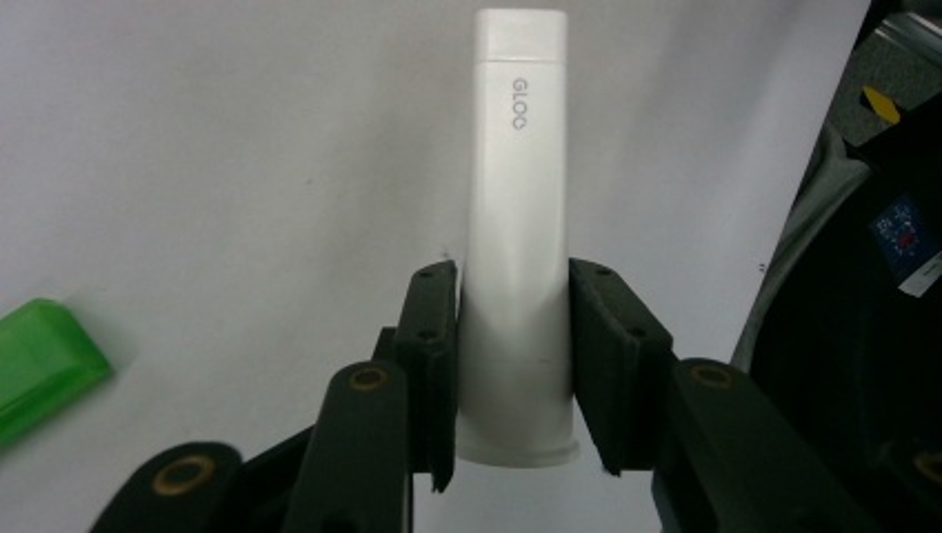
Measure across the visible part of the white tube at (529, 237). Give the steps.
Actual size ≈ 1.6 cm
Edge pixels: (469, 237), (565, 237)
Apparent size = 565 − 469 = 96 px
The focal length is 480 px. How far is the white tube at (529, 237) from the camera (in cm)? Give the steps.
Depth = focal length × actual size / apparent size = 480 × 1.6 / 96 = 8.0 cm
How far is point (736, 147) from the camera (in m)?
0.169
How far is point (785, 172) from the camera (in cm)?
17.1
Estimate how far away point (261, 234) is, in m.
0.138
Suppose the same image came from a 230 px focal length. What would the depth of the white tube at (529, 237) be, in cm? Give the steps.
Depth = focal length × actual size / apparent size = 230 × 1.6 / 96 = 3.8 cm
